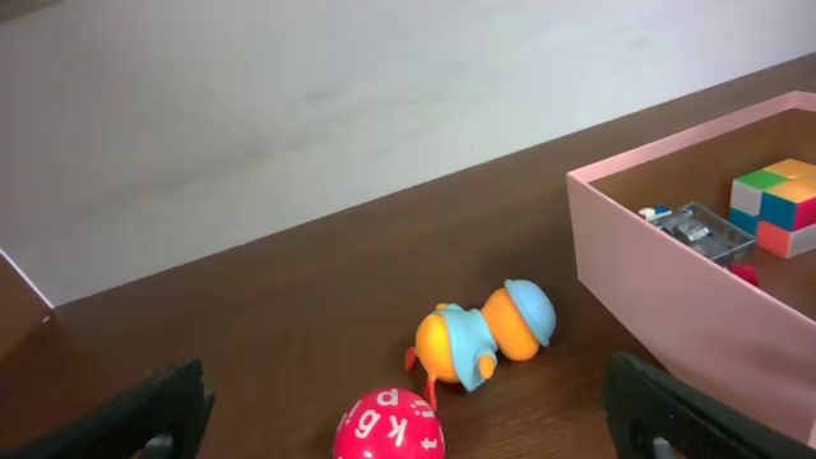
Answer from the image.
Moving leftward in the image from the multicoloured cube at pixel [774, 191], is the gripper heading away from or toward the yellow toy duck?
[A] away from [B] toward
[B] toward
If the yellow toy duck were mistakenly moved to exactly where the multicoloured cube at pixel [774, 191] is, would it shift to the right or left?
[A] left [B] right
[B] right
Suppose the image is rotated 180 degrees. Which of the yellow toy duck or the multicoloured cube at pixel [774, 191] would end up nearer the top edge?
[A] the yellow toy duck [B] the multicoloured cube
[A] the yellow toy duck
